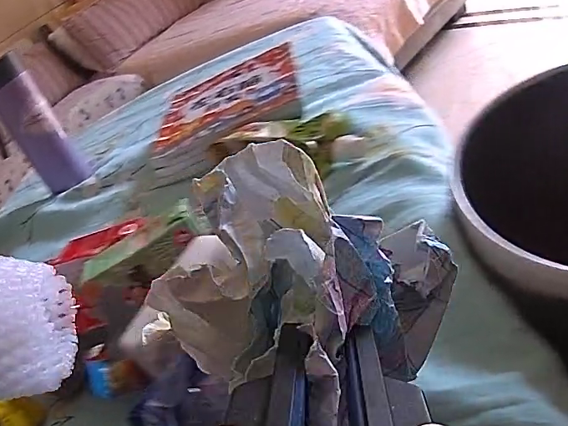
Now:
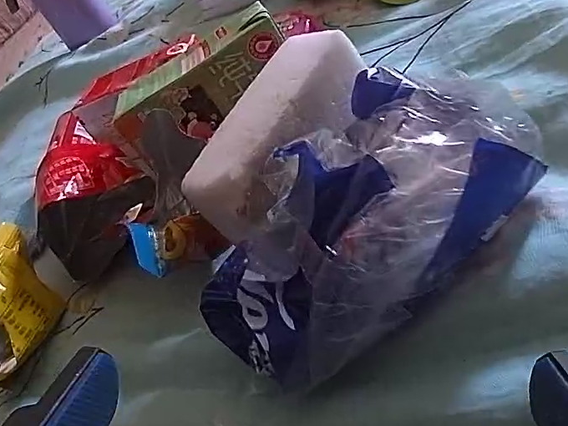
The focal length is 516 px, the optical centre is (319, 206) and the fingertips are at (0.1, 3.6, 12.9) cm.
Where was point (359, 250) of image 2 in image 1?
[212, 391]
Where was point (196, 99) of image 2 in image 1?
[139, 273]
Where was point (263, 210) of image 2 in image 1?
[169, 361]
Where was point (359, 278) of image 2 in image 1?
[212, 408]
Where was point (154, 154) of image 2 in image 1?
[108, 312]
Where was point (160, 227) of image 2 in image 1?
[111, 365]
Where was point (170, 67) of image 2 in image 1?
[122, 245]
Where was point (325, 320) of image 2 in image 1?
out of view
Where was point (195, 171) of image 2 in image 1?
[128, 335]
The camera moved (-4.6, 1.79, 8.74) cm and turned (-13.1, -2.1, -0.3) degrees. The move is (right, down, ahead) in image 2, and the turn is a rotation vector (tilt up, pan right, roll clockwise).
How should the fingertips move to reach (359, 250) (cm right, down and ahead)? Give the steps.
Same point in image 1: (212, 391)
Lens distortion: noticeable, but triangulation still works here
Corrected for the turn = (212, 391) rotated by (13.1, 2.1, 0.3) degrees = (236, 265)
Disparity in x = 236 - 359 = -123 px
Pixels from centre = 236 - 319 = -83 px
Depth = (focal length * move right - pixels from centre * move ahead) / disparity = (516 * (-4.6) - (-83) * 8.74) / (-123) = (-2373.6 - (-725.42)) / (-123) = -1648.18 / (-123) = 13.4 cm
Right of the camera = (x - centre x) * depth / focal length = (359 - 319) * 13.4 / 516 = 1.0 cm
Down from the camera = (y - centre y) * depth / focal length = (250 - 206) * 13.4 / 516 = 1.1 cm
From the fingertips = (right, down, depth) - fingertips = (1.0, 1.1, 13.4) - (0.1, 3.6, 12.9) = (0.9, -2.5, 0.5) cm
Is that point where the fingertips would close? no
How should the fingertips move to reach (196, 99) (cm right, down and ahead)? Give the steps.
Same point in image 1: (139, 273)
Lens distortion: too large to triangulate
Depth ≈ 21.9 cm
Right of the camera ≈ -5.4 cm
Down from the camera ≈ -4.7 cm
From the fingertips = (right, down, depth) - fingertips = (-5.4, -4.7, 21.9) - (0.1, 3.6, 12.9) = (-5.5, -8.3, 9.0) cm
Is that point where the fingertips would close? no
